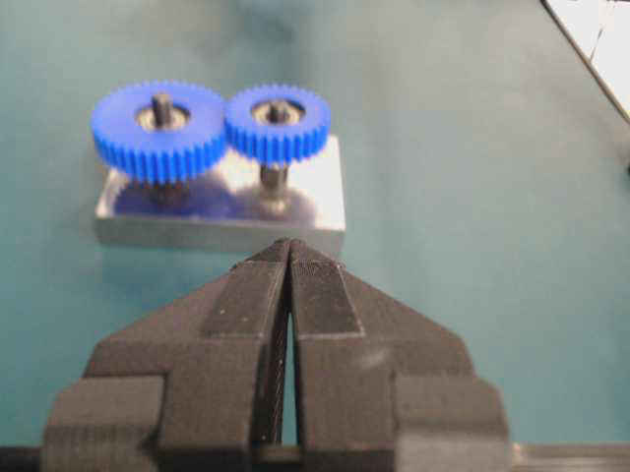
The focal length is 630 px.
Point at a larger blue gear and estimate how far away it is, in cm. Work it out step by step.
Position in the image: (162, 156)
Edge pixels: (93, 132), (223, 132)
Size in the image = 223 − 93 = 130 px
Actual size ≈ 7.6 cm
Distance = focal length × actual size ÷ size in the image = 630 × 7.6 ÷ 130 = 36.8 cm
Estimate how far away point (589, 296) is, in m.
0.392
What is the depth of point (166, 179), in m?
0.399
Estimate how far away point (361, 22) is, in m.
0.663
